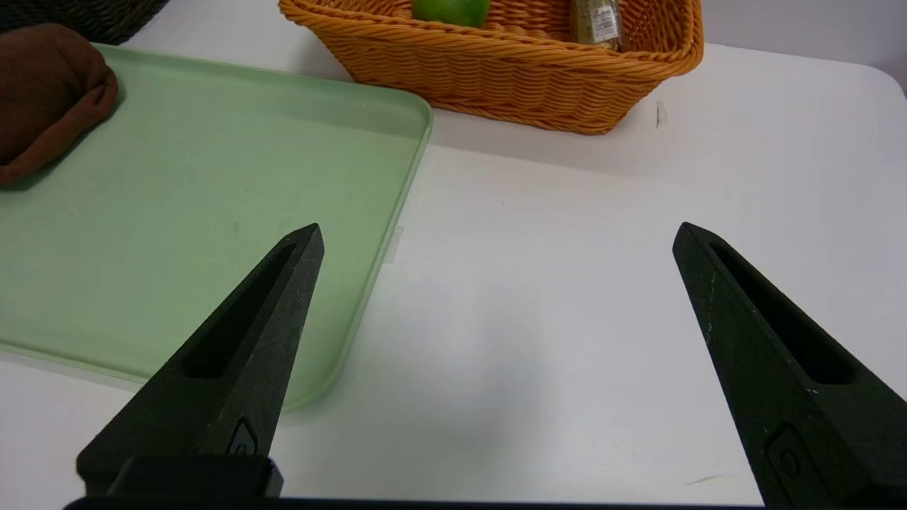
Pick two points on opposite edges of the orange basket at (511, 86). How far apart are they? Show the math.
True span ≈ 25.8 cm
Opposite edges: (344, 67), (696, 67)
Span in pixels = 696 - 344 = 352 px
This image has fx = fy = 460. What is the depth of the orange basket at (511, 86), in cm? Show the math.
Distance = focal length · true span / span in pixels = 460 · 25.8 / 352 = 33.7 cm
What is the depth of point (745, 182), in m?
0.356
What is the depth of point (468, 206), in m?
0.333
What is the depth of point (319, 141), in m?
0.364
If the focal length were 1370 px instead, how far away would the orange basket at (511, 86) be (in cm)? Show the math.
Distance = focal length · true span / span in pixels = 1370 · 25.8 / 352 = 100.4 cm
